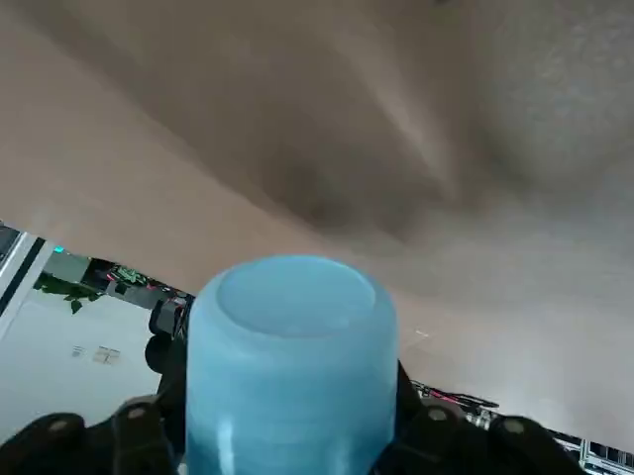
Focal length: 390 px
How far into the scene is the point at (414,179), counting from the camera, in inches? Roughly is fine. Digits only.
4
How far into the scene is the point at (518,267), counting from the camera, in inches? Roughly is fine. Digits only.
5
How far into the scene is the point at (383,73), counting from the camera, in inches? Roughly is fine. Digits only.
3
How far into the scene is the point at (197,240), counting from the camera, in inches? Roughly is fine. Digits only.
10
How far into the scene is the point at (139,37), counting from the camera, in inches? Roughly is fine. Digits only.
3
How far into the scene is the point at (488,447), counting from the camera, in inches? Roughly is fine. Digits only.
4
